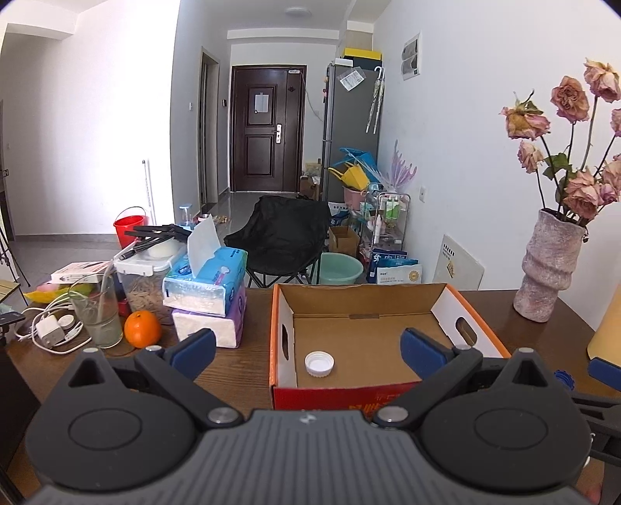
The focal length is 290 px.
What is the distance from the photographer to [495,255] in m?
1.03

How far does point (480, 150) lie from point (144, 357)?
4.699ft

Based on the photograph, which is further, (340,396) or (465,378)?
(340,396)

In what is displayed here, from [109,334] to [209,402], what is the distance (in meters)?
0.45

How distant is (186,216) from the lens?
2646mm

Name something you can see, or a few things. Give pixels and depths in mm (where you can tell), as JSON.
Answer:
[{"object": "white bottle cap", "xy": [319, 364], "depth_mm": 391}, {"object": "blue cap", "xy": [564, 379]}, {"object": "open cardboard box", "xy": [388, 303], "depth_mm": 516}, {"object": "glass", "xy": [97, 311]}]

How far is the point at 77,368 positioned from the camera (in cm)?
6.6

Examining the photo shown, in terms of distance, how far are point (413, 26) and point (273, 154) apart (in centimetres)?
311.1

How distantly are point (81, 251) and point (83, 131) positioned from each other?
1.23 metres

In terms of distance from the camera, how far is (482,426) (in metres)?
0.05

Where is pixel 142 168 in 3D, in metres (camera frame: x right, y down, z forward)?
(-1.535, -0.831, 2.266)

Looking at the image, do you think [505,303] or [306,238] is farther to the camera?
[306,238]

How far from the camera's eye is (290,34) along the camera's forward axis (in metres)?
3.34

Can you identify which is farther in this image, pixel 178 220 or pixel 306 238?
pixel 178 220

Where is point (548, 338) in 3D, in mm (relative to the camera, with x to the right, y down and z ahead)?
(507, 169, 444)

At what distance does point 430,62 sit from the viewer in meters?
1.46

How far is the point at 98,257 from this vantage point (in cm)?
222.7

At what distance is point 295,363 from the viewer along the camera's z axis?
40.8cm
